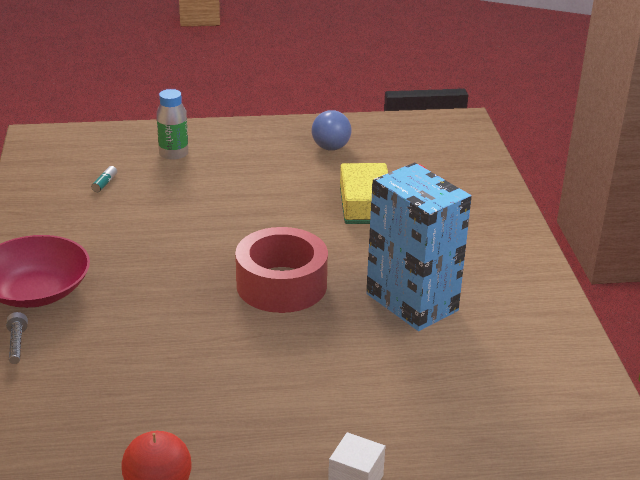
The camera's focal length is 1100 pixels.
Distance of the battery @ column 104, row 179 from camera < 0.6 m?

no

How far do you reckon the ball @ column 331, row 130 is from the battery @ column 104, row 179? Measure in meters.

about 0.3 m

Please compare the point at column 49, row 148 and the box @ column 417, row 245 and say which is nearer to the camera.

the box @ column 417, row 245

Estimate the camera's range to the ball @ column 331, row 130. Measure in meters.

about 1.6 m

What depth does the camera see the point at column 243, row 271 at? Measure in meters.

about 1.3 m

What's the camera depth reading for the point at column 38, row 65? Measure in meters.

about 3.9 m

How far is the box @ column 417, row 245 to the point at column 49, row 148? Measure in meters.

about 0.6 m

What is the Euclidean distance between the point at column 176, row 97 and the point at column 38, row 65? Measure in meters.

about 2.5 m

